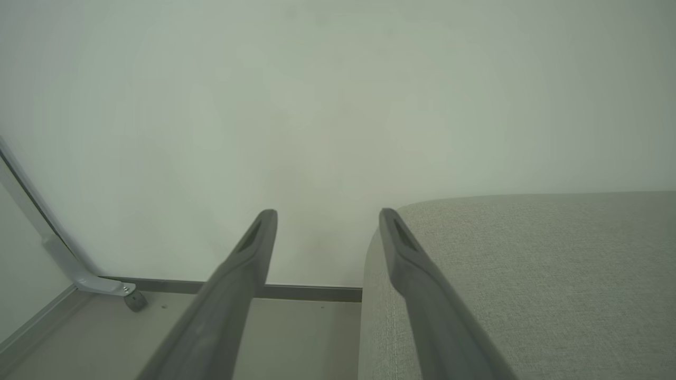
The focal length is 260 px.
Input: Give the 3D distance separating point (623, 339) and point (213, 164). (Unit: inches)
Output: That's roughly 23.9 in.
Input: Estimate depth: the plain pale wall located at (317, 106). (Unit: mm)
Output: 429 mm or so.
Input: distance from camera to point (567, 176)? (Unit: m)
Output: Approximately 0.416 m.
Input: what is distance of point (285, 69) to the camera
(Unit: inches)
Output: It's 16.0 in away.
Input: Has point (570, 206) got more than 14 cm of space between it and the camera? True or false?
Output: True.
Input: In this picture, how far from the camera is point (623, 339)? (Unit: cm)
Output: It's 17.8 cm away.
